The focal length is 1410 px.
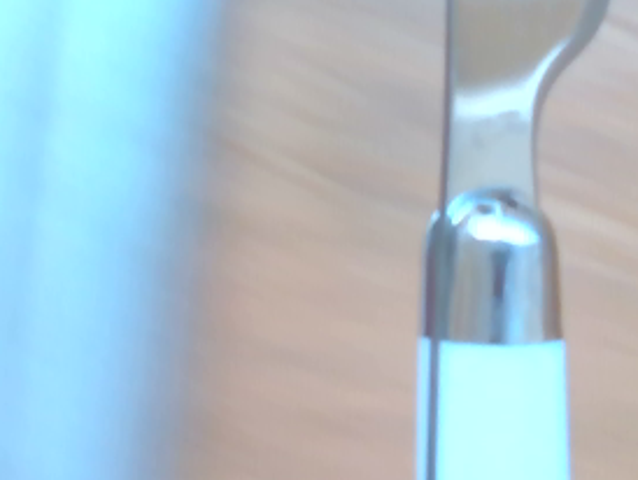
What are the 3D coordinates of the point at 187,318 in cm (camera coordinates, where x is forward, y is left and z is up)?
(39.5, 3.7, -2.2)

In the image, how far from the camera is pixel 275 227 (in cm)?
39.7

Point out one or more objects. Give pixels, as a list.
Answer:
- knife (508, 54)

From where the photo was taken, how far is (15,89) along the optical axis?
1.273ft

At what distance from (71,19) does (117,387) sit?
10.4 centimetres

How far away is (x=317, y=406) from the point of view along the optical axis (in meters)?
0.401

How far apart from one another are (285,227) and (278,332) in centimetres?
2.9

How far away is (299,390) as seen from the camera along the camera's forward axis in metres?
0.401

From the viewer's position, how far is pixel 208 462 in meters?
0.398

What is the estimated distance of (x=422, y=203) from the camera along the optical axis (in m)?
0.402

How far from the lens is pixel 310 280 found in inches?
15.73

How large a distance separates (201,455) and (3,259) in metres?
0.078

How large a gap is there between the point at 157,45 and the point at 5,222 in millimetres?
65

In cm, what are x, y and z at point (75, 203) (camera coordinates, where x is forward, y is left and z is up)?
(39.1, 6.8, 1.0)

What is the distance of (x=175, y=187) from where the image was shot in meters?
0.393
